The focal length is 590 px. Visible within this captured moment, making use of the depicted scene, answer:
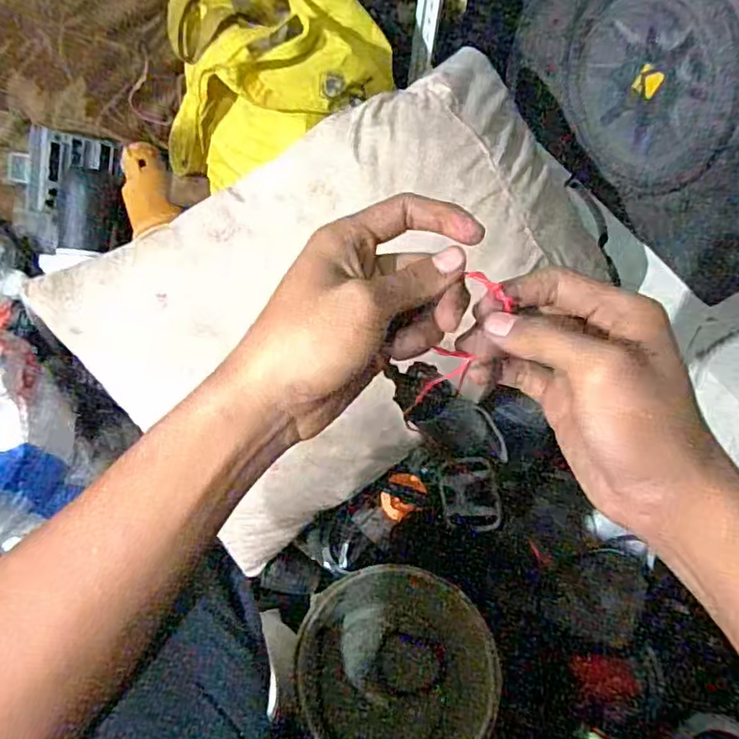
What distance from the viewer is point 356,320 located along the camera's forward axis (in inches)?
10.07

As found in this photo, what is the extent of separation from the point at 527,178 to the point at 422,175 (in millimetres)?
126

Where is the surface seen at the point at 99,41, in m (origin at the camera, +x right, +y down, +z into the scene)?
(-0.334, -0.406, 0.731)

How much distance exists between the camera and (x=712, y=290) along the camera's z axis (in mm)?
757

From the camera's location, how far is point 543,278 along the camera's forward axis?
0.292m

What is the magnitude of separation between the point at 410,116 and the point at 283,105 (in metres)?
0.134

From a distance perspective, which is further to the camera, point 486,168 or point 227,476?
point 486,168

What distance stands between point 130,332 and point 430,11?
0.525 metres

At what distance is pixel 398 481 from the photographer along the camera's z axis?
0.752 meters

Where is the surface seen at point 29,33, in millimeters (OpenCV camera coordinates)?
(-398, -394, 691)

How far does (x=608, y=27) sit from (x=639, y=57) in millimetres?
55

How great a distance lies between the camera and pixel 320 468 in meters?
0.626

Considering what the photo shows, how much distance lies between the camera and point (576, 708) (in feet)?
2.067

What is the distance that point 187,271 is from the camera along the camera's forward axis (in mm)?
587

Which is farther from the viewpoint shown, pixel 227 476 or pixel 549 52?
pixel 549 52

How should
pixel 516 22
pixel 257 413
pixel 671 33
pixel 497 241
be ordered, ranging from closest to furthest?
pixel 257 413 < pixel 497 241 < pixel 671 33 < pixel 516 22

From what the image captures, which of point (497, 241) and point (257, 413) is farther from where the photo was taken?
point (497, 241)

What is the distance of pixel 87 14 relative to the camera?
2.313 ft

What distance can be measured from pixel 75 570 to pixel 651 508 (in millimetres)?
248

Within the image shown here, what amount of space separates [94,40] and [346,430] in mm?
575

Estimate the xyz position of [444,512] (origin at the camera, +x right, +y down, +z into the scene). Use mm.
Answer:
(94, 177, 737)

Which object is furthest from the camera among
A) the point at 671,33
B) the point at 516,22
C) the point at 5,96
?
the point at 516,22

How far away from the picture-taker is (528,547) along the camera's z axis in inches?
27.72
